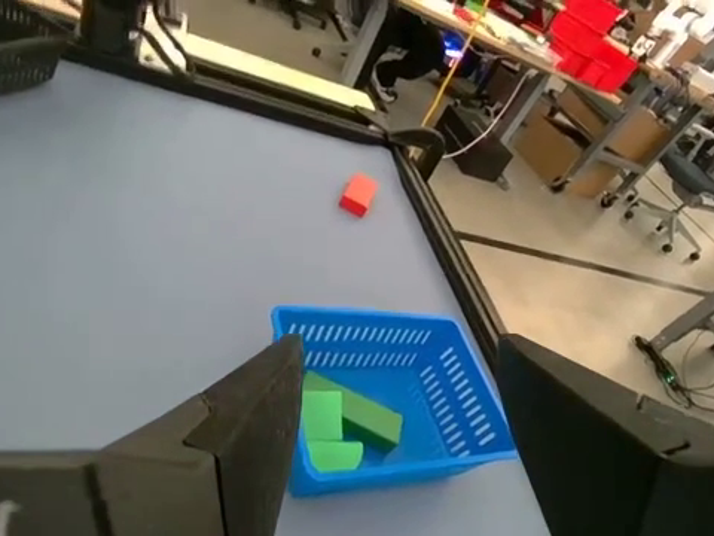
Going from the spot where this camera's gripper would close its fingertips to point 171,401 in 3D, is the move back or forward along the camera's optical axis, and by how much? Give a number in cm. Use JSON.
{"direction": "forward", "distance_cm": 17.7}

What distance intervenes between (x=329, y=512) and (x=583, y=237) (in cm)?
320.4

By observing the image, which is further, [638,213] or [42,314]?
[638,213]

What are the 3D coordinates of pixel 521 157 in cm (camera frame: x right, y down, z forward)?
(124.2, -83.7, 363.1)

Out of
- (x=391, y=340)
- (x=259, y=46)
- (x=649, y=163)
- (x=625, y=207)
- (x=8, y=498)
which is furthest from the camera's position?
(x=625, y=207)

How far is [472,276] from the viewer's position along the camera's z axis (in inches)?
19.86

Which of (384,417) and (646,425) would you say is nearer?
(646,425)

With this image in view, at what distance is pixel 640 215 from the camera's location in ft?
13.156

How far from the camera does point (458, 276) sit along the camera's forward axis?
0.493 metres

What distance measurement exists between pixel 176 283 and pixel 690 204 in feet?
13.397

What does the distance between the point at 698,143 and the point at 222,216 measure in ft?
14.192

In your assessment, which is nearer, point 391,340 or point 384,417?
point 384,417

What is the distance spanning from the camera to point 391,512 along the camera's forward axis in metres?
0.296

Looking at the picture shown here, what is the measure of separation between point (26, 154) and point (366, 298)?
0.986 ft

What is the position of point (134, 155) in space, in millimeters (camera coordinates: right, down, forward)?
(-202, -102, 432)

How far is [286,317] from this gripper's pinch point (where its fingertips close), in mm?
203

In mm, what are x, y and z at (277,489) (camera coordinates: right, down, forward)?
(-14, 39, 83)

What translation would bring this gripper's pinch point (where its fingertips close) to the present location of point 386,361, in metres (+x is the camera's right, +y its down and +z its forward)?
(0.012, 0.052, 0.258)

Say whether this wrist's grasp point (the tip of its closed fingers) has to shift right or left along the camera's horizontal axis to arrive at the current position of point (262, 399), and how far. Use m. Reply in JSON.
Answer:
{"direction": "left", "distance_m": 0.024}

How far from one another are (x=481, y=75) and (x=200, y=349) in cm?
392.2

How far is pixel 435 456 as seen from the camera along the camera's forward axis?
1.102 ft

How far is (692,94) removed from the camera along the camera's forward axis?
121.28 inches

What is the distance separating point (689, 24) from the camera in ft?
8.895

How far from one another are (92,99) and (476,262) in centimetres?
198.7

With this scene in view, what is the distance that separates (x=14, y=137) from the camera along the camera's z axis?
0.383 metres

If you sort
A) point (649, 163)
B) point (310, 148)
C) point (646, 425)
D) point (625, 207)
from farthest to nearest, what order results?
point (625, 207) > point (649, 163) > point (310, 148) > point (646, 425)

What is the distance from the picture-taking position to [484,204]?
2.781 meters
